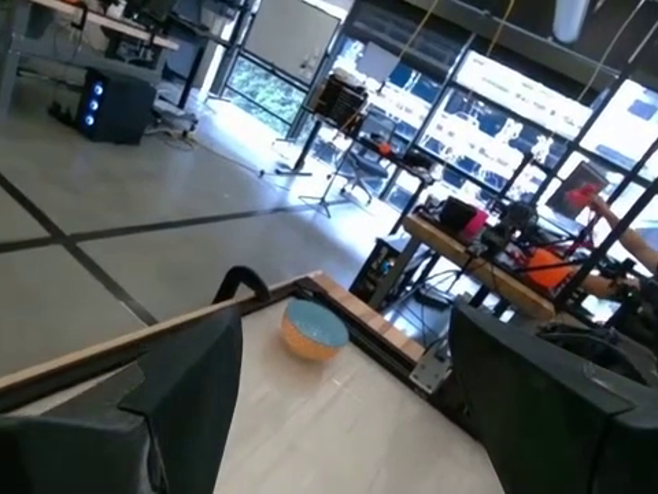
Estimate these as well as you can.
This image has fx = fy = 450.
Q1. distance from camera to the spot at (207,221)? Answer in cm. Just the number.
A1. 330

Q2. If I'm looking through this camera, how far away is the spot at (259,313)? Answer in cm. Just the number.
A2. 85

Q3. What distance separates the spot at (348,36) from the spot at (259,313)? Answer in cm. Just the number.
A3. 475

